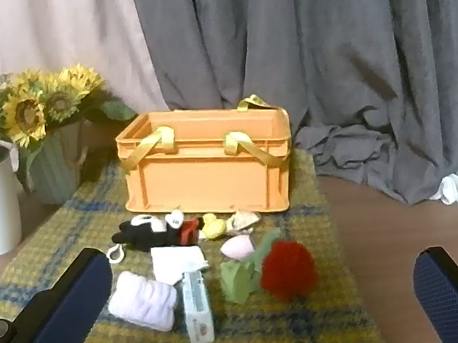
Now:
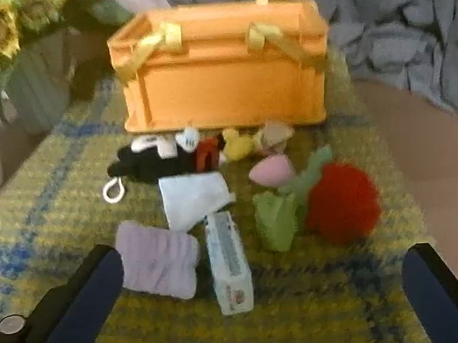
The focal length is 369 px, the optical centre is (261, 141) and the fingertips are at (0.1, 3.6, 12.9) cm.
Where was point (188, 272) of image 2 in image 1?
[167, 311]
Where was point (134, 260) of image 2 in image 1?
[127, 300]
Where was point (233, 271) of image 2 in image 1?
[199, 309]
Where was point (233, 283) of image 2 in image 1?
[198, 317]
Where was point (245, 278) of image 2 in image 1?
[206, 314]
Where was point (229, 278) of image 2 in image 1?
[195, 313]
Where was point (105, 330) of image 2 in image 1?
out of view
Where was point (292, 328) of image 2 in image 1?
out of view
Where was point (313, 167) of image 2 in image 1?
[266, 243]
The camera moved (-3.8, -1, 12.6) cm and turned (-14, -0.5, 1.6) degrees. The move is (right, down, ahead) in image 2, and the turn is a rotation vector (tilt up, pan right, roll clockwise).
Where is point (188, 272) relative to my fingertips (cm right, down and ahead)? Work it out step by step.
Same point in image 1: (167, 311)
Lens distortion: too large to triangulate
Depth ≈ 28.5 cm
Right of the camera ≈ -6.0 cm
Down from the camera ≈ 10.7 cm
From the fingertips = (right, down, depth) - fingertips = (-6.0, 10.7, 28.5) - (0.1, 3.6, 12.9) = (-6.1, 7.1, 15.6) cm
Between the fingers? no
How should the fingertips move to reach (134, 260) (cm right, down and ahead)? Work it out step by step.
Same point in image 1: (127, 300)
Lens distortion: too large to triangulate
Depth ≈ 27.0 cm
Right of the camera ≈ -10.1 cm
Down from the camera ≈ 9.4 cm
From the fingertips = (right, down, depth) - fingertips = (-10.1, 9.4, 27.0) - (0.1, 3.6, 12.9) = (-10.2, 5.8, 14.1) cm
Between the fingers? no
